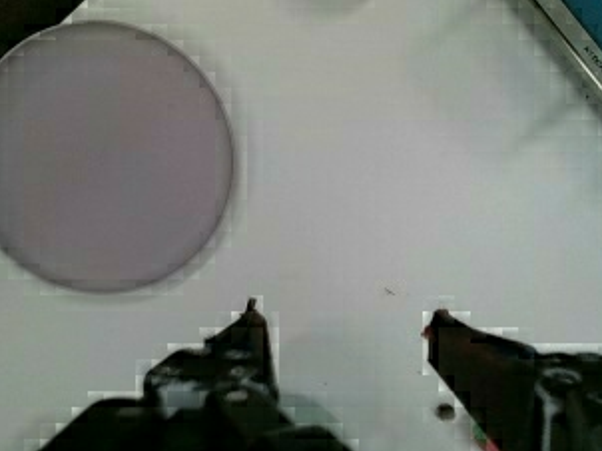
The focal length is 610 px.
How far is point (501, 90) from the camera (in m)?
0.583
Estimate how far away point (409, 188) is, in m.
0.578
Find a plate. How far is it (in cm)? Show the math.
Location: (100, 158)
Edge pixels: (99, 20), (99, 290)
Size in pixels = 290 - 20 = 270 px
Real size ≈ 23.7 cm
Depth = focal length × real size / size in pixels = 610 × 23.7 / 270 = 53.5 cm
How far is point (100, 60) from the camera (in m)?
0.536
